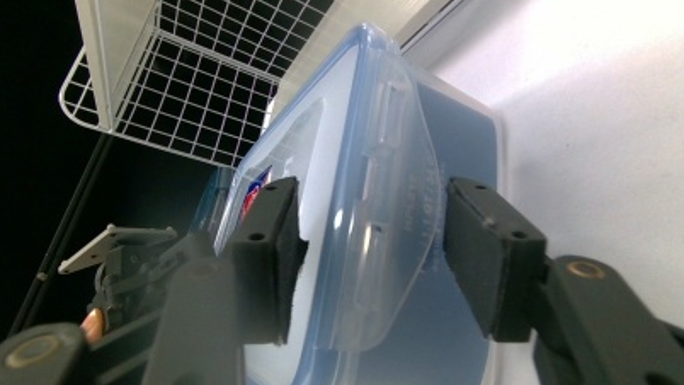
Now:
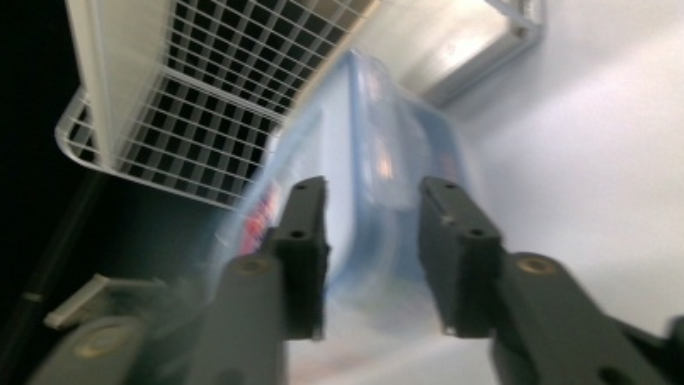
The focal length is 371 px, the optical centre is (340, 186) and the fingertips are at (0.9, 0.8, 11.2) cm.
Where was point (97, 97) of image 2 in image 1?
[95, 60]
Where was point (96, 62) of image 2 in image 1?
[93, 26]
